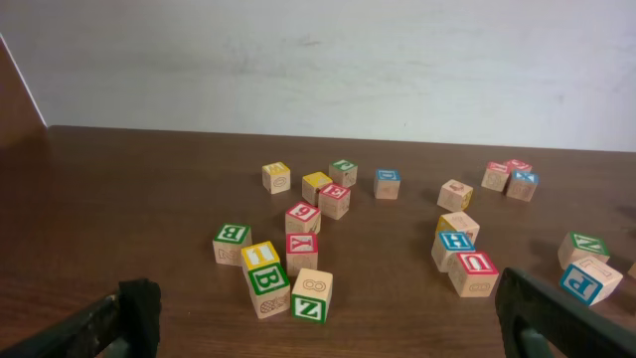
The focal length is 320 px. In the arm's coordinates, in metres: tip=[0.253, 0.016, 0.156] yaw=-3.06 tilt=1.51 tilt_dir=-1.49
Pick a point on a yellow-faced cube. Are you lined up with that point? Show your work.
Yellow-faced cube: at (276, 173)
Where the gripper would land if lowered straight down: below the image
Error right in the image: about -0.050 m
Error up in the image: about 0.319 m
Image right, in the arm's axes = (cos(yaw), sin(yaw)) = (cos(-3.06), sin(-3.06)) = (-0.997, -0.082)
Image up, in the arm's axes = (-sin(yaw), cos(yaw)) = (0.082, -0.997)
Move = error right * image right + error up * image up = -0.050 * (-0.997, -0.082) + 0.319 * (0.082, -0.997) = (0.076, -0.314) m
Goal = tip + move = (0.253, 0.016) + (0.076, -0.314) = (0.329, -0.298) m
Length of the move = sqrt(0.076^2 + (-0.314)^2) = 0.323 m
Lined up (within 0.02 m)? 0.323 >= 0.02, so no
